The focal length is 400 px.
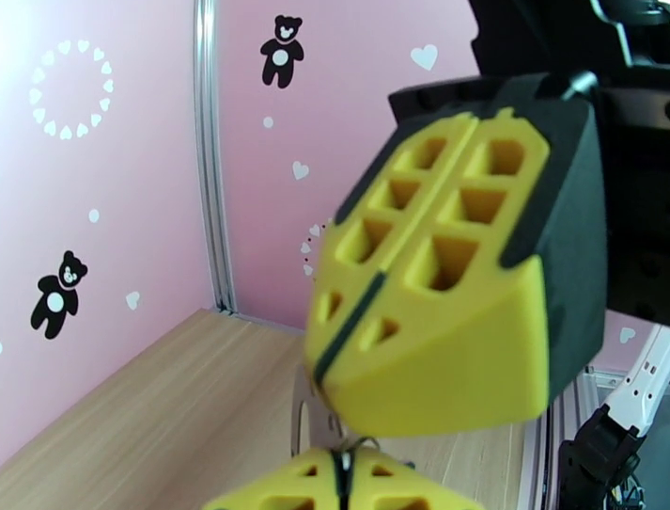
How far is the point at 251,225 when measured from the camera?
2.773 ft

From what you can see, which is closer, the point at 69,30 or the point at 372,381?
the point at 372,381

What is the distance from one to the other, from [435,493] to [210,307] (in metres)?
0.905

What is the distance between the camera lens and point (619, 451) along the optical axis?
28.8 centimetres

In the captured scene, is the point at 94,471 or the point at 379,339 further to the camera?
the point at 94,471

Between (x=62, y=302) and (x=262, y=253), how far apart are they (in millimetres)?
447

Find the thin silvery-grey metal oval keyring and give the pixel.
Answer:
(302,418)

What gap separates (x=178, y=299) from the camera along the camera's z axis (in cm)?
80.9

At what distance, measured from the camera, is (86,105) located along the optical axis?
1.746ft

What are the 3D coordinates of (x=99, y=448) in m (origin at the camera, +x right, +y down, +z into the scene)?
(-0.361, 0.287, 0.457)

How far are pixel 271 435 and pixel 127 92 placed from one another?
2.096ft

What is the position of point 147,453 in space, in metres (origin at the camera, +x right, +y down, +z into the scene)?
(-0.274, 0.282, 0.465)

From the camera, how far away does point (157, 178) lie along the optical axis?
0.720 metres

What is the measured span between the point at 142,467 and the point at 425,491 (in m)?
0.531

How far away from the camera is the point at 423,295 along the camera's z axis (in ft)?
0.201

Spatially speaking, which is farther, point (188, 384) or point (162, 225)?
point (162, 225)

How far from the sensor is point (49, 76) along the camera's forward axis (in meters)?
0.443

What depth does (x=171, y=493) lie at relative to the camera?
1.322ft
